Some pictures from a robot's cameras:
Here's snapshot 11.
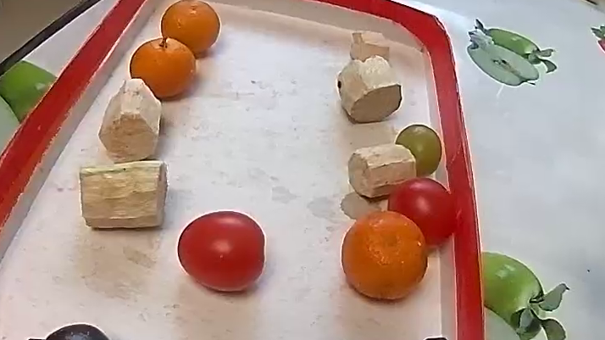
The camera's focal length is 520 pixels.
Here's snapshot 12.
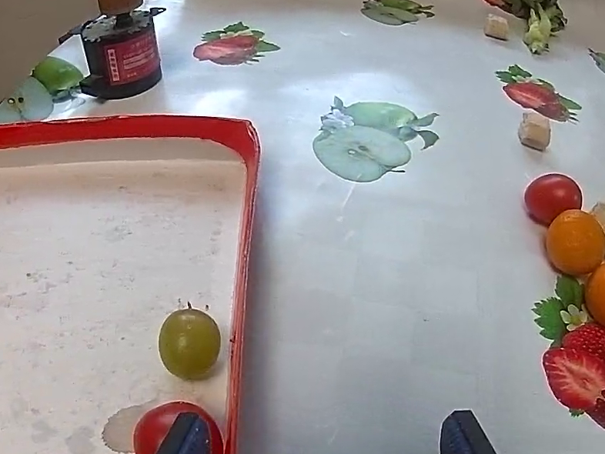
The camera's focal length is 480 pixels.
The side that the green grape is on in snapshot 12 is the left.
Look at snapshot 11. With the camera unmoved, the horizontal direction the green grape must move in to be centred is left.
